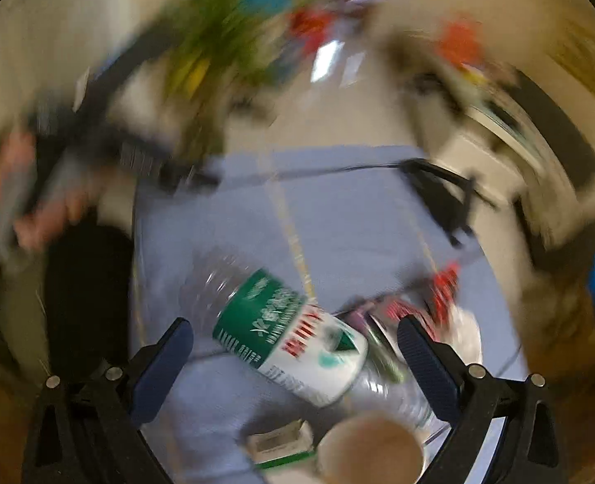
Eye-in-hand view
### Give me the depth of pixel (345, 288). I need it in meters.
I'd say 0.224 m.

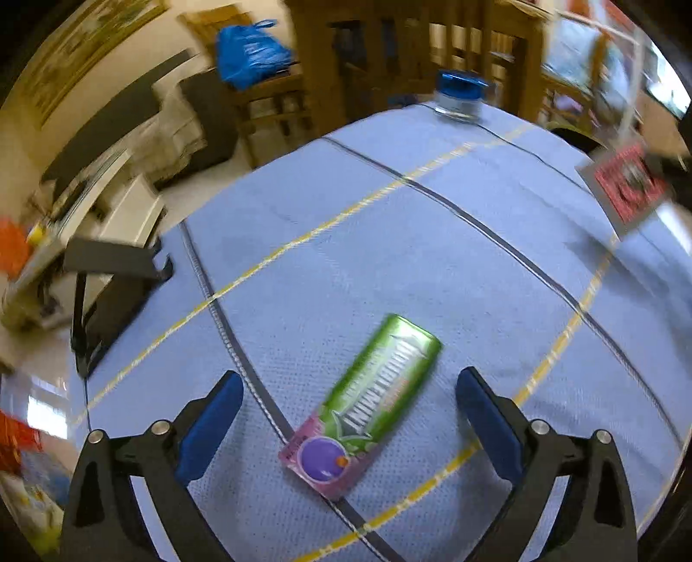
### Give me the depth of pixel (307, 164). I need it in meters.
I'd say 0.216 m.

